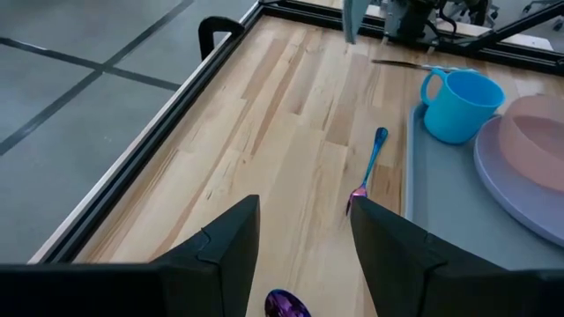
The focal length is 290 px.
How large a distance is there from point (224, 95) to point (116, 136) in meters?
1.279

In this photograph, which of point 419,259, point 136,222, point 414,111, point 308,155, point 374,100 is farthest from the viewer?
point 374,100

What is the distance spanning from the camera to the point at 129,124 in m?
1.581

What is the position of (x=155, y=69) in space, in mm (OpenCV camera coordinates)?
(-876, -627, 1931)

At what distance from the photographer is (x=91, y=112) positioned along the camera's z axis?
1.633m

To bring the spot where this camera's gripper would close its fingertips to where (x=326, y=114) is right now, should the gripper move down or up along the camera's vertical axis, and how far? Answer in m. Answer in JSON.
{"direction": "up", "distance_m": 0.101}

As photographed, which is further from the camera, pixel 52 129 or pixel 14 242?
pixel 52 129

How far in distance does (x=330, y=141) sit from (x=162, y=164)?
26.1 centimetres

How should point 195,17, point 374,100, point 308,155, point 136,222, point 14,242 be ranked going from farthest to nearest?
point 195,17 > point 14,242 > point 374,100 > point 308,155 > point 136,222

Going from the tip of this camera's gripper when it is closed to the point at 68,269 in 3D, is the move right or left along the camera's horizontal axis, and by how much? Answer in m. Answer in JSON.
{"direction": "left", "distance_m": 0.036}

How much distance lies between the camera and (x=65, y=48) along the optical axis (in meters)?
2.027

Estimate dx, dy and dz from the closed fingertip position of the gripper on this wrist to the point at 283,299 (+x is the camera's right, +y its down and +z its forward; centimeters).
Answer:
(-1.1, 12.0, 17.4)

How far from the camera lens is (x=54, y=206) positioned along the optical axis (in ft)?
4.104

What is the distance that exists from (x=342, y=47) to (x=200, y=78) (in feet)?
1.101

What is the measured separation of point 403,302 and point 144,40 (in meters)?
2.558

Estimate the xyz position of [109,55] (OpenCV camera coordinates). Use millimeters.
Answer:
(-1240, -755, 2008)

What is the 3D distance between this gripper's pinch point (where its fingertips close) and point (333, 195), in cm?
29.8

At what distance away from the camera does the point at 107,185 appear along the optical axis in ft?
1.211

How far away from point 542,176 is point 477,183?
90mm

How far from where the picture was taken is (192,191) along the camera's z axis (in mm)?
388

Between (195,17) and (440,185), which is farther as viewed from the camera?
(195,17)

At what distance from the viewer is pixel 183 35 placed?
224.6 cm

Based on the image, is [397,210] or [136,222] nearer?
[136,222]

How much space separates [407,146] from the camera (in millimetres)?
446

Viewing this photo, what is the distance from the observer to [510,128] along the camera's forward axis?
0.424m

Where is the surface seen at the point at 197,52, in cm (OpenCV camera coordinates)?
(-63.5, -80.1, 209.1)

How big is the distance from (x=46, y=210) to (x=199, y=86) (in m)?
1.197
